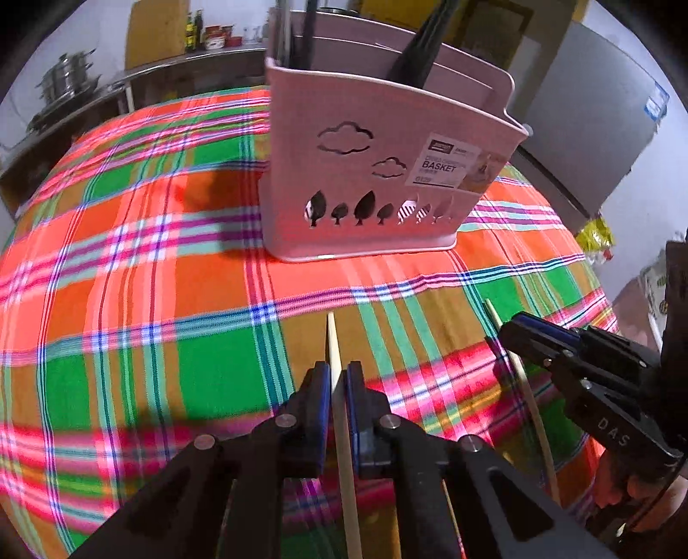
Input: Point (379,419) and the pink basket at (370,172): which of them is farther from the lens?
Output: the pink basket at (370,172)
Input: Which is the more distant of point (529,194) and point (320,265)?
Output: point (529,194)
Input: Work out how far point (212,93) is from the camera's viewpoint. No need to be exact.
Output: roughly 32cm
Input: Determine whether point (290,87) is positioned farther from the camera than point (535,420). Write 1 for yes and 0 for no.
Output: 0
